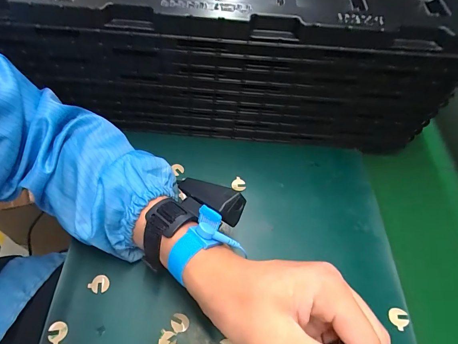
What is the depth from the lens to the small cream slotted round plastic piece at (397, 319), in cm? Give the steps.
Opposite edges: (390, 308), (407, 326)
Real span across the line of sight ~ 2.5 cm
Apparent span = sqrt((407 - 390)**2 + (326 - 308)**2) = 25 px
Focal length ~ 300 px
Depth = focal length * real span / apparent span = 300 * 2.5 / 25 = 30.0 cm
